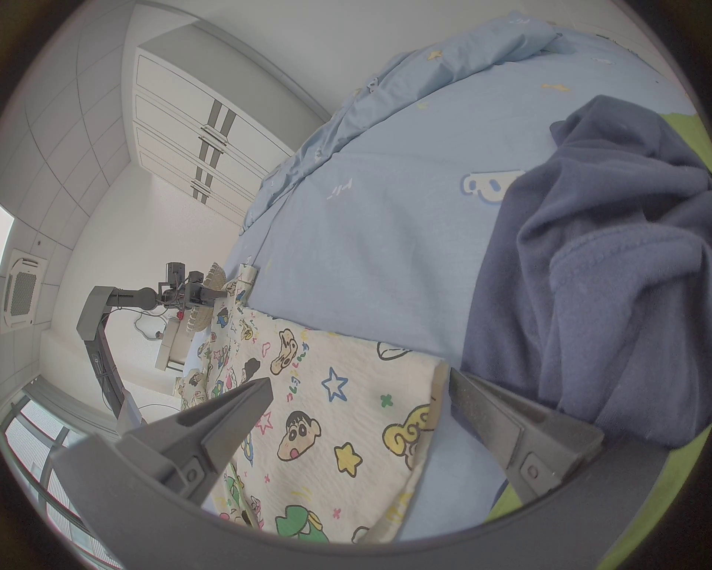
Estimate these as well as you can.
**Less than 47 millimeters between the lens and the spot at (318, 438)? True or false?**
false

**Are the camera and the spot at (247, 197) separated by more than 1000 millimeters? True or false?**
true

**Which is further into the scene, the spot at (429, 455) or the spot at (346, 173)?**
the spot at (346, 173)

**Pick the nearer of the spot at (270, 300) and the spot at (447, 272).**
the spot at (447, 272)

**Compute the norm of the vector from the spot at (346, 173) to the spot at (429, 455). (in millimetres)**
around 361 millimeters

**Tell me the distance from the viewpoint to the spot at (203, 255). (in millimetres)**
around 2154 millimeters

